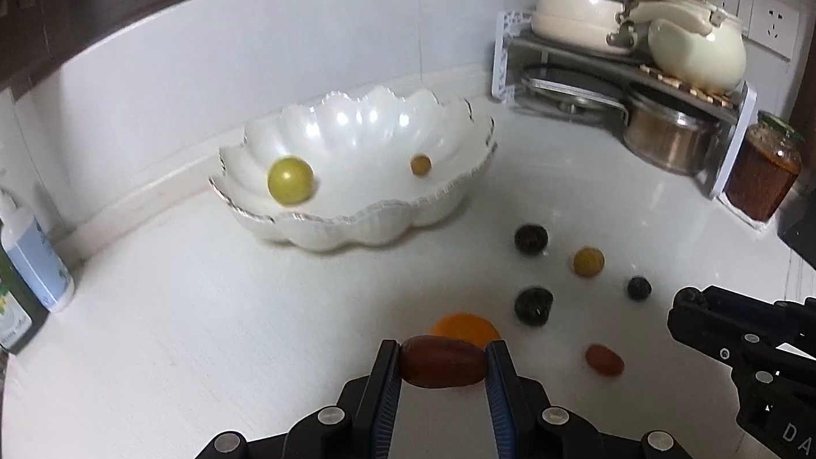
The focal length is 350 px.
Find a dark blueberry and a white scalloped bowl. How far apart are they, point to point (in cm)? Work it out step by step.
Dark blueberry: at (533, 304), depth ≈ 23.6 cm
White scalloped bowl: at (358, 146), depth ≈ 42.2 cm
Gap in the image plane ≈ 24.2 cm
Depth gap = 42.2 - 23.6 = 18.6 cm
Straight-line distance = √(gap in the image plane² + depth gap²) = √(24.2² + 18.6²) = 30.5 cm
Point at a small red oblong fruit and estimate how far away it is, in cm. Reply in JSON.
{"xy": [428, 361], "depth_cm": 11.0}
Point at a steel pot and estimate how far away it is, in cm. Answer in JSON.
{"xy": [668, 133], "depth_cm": 39.2}
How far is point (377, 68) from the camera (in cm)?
46.5
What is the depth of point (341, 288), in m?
0.272
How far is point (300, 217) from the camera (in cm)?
22.4
